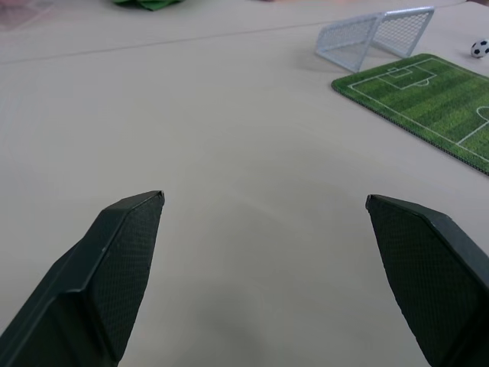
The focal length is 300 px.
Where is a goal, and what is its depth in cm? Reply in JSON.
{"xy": [350, 43], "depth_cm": 33.6}
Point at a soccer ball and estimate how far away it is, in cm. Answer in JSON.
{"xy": [477, 47], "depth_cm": 38.3}
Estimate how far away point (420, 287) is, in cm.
7.2
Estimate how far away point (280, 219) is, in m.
0.153
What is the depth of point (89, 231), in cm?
6.7
